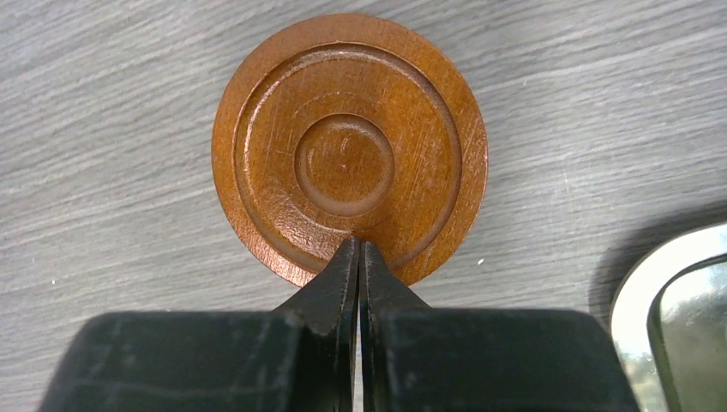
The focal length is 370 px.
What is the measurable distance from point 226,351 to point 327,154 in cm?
11.7

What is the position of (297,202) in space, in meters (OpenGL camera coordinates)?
(-0.027, 0.002, -0.147)

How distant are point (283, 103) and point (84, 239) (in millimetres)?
136

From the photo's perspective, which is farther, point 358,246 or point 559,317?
point 358,246

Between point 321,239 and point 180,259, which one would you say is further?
point 180,259

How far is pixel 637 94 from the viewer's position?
13.2 cm

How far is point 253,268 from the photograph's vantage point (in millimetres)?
175

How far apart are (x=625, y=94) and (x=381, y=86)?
0.09 m

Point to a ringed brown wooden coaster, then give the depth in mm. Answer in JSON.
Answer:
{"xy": [348, 146], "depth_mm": 142}

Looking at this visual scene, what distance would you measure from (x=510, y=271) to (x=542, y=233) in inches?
0.79

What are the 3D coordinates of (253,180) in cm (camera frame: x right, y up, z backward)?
(-4.4, 1.0, -14.6)

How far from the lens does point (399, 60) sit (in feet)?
0.43

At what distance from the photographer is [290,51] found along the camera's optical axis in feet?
0.44

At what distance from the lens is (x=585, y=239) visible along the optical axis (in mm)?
146

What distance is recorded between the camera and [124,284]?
19.0cm

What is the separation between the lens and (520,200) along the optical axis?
0.482 feet

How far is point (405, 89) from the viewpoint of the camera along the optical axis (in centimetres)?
13.3

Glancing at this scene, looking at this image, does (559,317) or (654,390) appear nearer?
(559,317)
